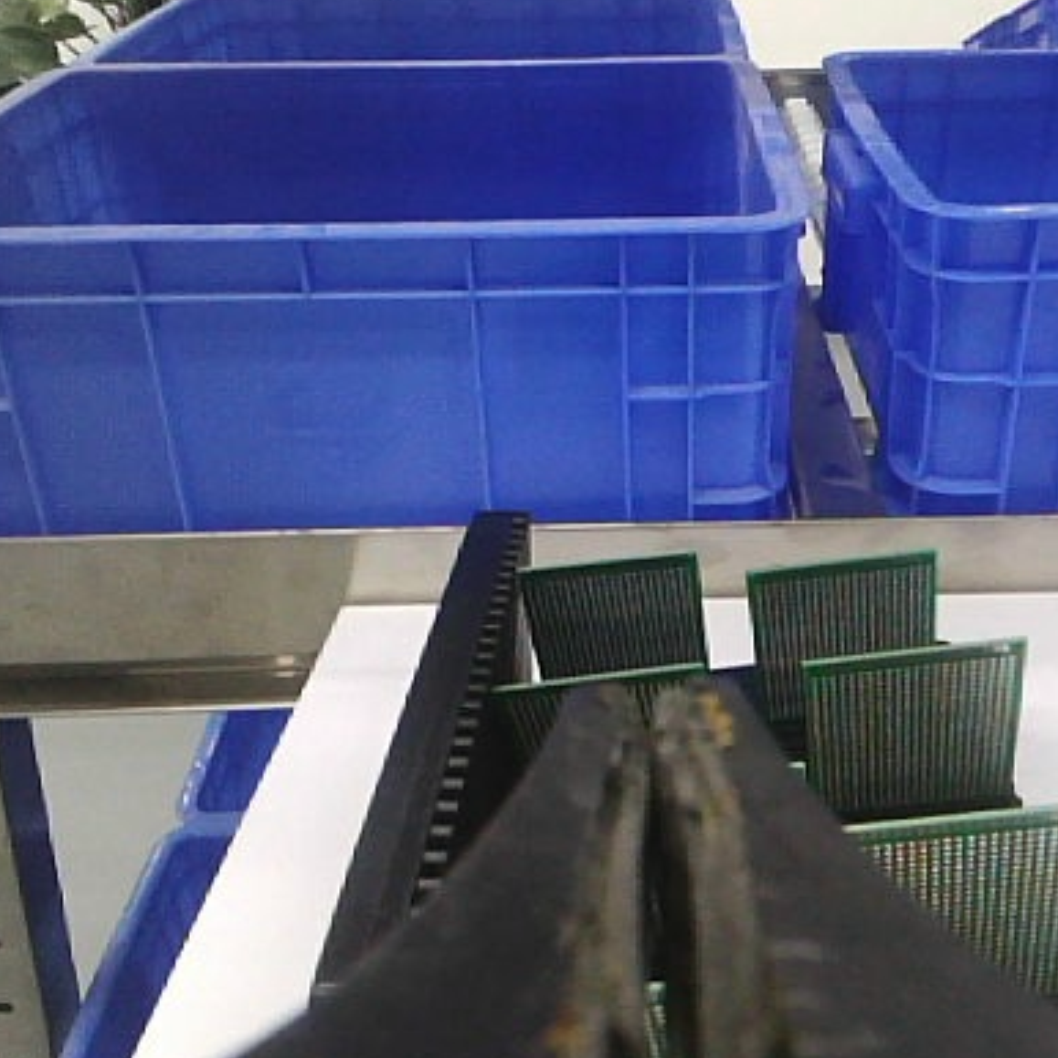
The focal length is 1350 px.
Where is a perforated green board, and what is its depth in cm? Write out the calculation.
Pixel: (908, 724)
Endpoints: (806, 741), (1019, 722)
Apparent size = √((1019 − 806)² + (741 − 722)²) = 214 px
Real size ≈ 6.0 cm
Depth = focal length × real size / apparent size = 1350 × 6.0 / 214 = 37.9 cm
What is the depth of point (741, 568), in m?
0.601
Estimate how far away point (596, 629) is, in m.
0.437
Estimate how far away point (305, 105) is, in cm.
80.7
